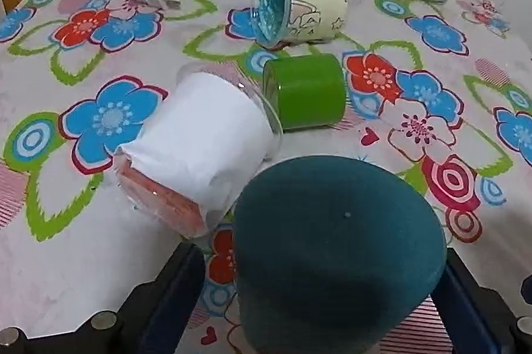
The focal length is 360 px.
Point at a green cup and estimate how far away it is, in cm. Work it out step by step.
Pixel: (304, 92)
Edge pixels: (300, 55), (310, 129)
Apparent span = √((310 − 300)² + (129 − 55)²) = 75 px
Actual span ≈ 5.1 cm
Depth = focal length × actual span / apparent span = 360 × 5.1 / 75 = 24.5 cm
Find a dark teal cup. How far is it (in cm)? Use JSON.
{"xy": [340, 260], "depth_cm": 9.0}
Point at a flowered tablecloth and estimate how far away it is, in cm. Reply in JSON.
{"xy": [15, 272], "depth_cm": 15.2}
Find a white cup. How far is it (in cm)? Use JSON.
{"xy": [204, 148], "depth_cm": 16.4}
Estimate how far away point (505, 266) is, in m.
0.221
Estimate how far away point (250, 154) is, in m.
0.180
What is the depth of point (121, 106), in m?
0.247
